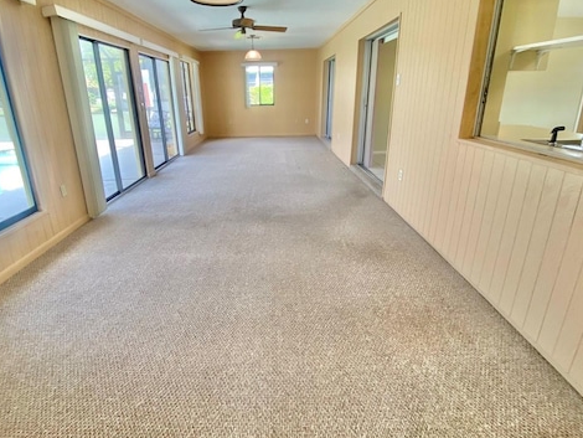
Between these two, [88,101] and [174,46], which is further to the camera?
[174,46]

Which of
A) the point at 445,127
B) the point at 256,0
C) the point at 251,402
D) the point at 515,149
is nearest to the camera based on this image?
the point at 251,402

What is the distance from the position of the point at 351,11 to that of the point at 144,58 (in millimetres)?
3368

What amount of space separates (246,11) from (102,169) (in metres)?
3.05

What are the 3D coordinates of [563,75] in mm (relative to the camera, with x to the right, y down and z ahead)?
(1720, -931, 2043)

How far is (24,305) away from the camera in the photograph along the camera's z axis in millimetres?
1922

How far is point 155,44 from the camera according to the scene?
4.84 m

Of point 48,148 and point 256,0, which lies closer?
point 48,148

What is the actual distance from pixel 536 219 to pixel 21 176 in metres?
3.65

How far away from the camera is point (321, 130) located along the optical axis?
335 inches

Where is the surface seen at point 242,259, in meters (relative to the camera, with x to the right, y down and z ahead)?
(-0.41, 0.32, 2.50)

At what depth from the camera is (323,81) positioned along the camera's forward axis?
7938 mm

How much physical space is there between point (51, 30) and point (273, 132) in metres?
6.72

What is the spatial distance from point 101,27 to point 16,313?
10.1ft

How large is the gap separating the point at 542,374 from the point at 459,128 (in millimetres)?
1545

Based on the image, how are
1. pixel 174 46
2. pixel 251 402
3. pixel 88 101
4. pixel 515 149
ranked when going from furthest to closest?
pixel 174 46
pixel 88 101
pixel 515 149
pixel 251 402

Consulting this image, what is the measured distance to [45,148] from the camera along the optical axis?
2.54 m

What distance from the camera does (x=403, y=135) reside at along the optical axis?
324cm

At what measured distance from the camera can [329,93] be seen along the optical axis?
7.82 m

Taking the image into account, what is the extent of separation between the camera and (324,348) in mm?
1719

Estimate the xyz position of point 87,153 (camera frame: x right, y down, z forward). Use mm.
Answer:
(-2157, -698, 3003)

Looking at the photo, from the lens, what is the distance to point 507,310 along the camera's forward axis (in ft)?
6.43

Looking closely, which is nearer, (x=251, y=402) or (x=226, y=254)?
(x=251, y=402)
